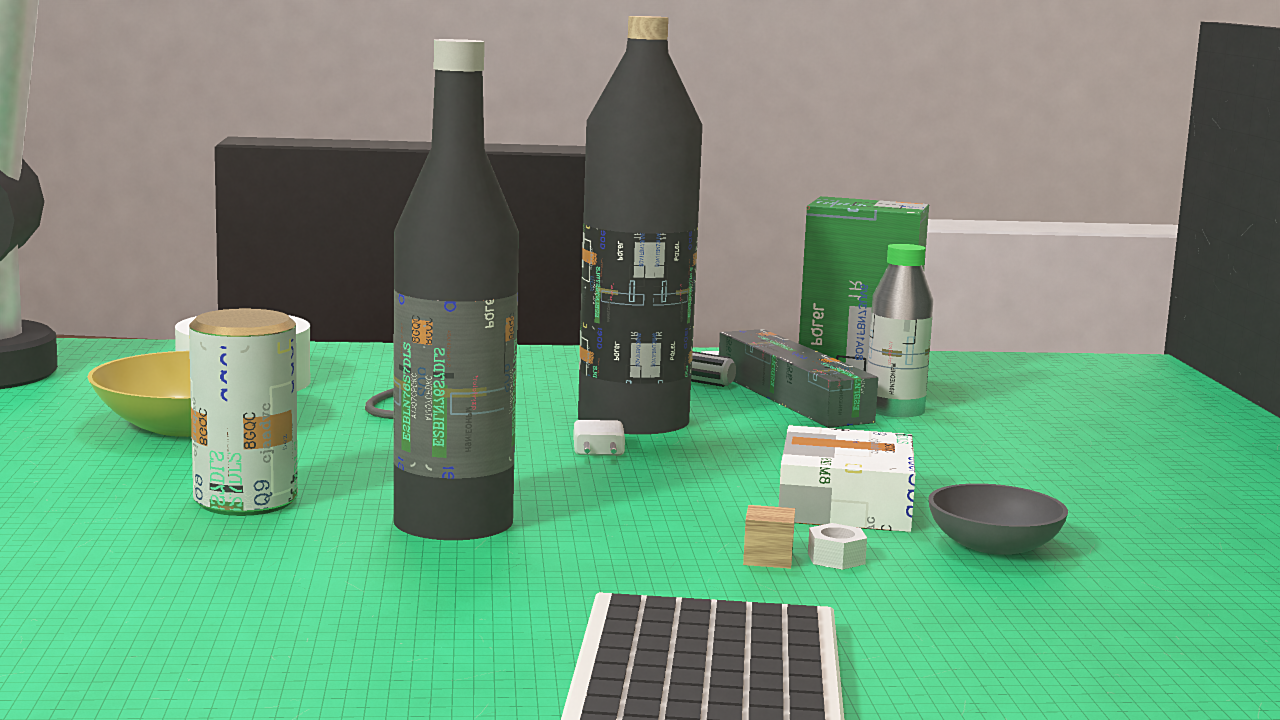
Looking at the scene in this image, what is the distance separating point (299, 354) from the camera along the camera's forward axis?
4.508 feet

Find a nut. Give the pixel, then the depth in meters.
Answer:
[837,546], 1.013 meters

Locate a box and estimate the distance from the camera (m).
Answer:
[848,478], 1.084 m

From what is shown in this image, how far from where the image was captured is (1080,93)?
13.392 feet

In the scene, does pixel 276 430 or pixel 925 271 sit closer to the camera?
pixel 276 430

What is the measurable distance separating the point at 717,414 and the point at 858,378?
0.382 feet

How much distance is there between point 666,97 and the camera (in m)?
1.25

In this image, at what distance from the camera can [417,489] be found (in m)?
1.04

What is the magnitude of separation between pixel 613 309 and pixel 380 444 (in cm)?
20.0

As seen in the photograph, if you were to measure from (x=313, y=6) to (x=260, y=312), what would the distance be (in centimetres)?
320.3

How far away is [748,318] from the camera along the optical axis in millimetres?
4251

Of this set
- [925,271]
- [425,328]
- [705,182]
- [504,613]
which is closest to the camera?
[504,613]

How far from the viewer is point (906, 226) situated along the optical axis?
1409 mm

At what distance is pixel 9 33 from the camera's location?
131.0cm

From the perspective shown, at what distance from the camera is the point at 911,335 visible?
4.437 feet

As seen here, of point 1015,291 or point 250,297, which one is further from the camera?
point 250,297

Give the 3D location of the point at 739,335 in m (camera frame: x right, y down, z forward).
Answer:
(0.086, -0.021, 1.466)

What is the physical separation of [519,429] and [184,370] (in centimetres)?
27.1

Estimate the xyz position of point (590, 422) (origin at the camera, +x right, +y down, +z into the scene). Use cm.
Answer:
(-3.7, 4.6, 125.1)
